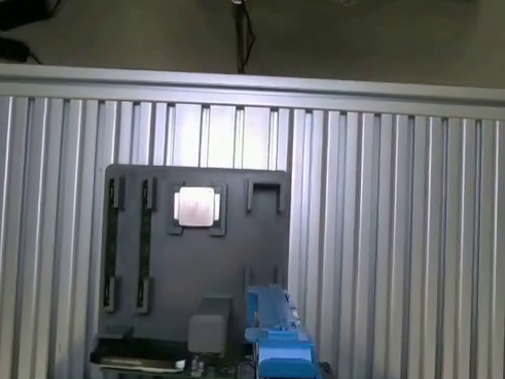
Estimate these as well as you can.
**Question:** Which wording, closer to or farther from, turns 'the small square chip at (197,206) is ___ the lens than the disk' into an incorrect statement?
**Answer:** closer to

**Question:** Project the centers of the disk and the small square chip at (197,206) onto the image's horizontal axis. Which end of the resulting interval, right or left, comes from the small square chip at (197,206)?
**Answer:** left

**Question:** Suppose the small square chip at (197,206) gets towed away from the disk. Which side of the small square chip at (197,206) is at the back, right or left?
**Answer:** right

